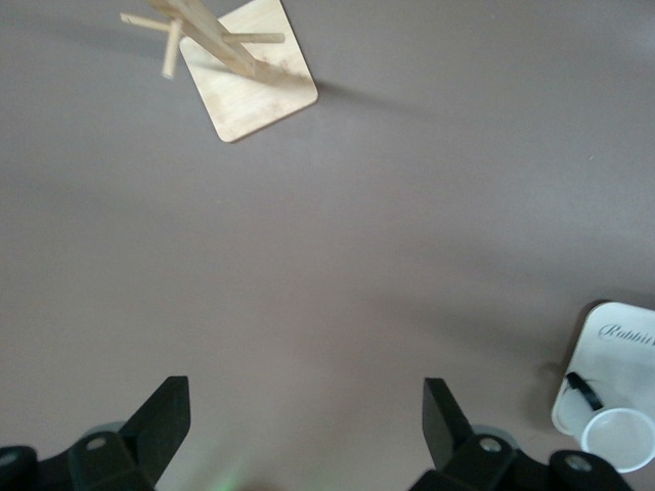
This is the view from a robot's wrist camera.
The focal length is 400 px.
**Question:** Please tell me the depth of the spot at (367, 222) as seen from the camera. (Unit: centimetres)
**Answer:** 60.1 centimetres

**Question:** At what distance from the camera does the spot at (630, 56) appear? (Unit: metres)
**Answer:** 0.526 metres

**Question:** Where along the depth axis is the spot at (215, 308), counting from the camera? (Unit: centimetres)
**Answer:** 65.0 centimetres

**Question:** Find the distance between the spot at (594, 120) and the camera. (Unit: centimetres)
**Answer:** 54.4 centimetres

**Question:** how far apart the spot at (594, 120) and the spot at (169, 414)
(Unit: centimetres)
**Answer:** 63.2 centimetres

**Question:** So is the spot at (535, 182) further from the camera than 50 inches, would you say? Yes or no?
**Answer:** no

